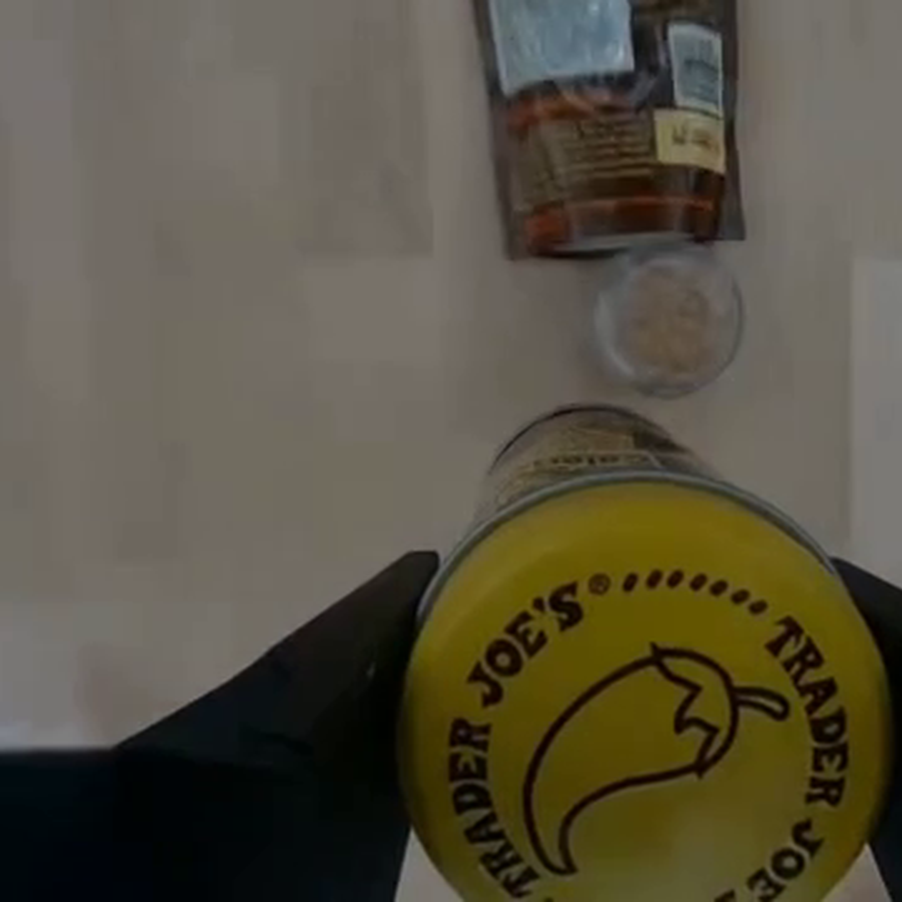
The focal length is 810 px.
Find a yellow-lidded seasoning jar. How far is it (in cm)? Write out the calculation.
Pixel: (645, 717)
Edges: (414, 655), (878, 655)
Size in pixels = 878 - 414 = 464 px
Physical size ≈ 4.4 cm
Depth = focal length · physical size / size in pixels = 810 · 4.4 / 464 = 7.7 cm
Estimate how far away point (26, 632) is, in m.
0.258
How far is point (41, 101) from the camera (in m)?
0.234
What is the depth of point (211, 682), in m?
0.261
